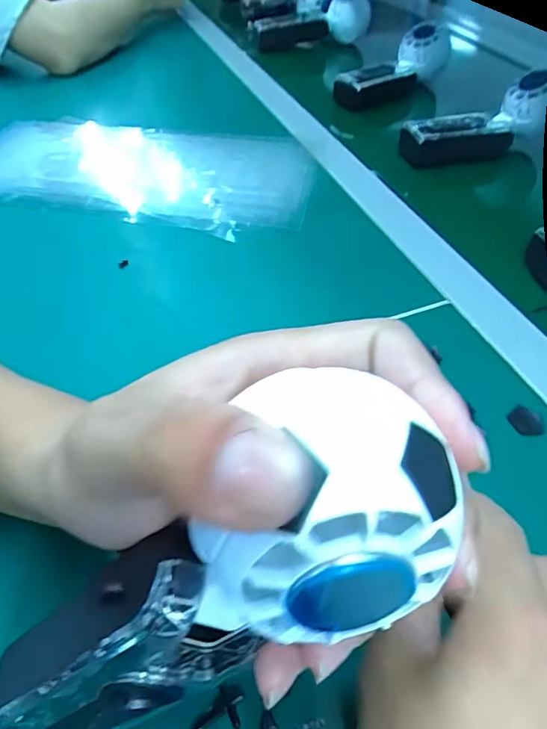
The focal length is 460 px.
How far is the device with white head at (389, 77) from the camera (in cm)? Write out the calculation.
Edge pixels: (337, 105), (448, 33)
Physical size ≈ 17.2 cm
Size in the image = √((448 − 337)² + (105 − 33)²) = 132 px
Distance from the camera = focal length × physical size / size in the image = 460 × 17.2 / 132 = 59.9 cm
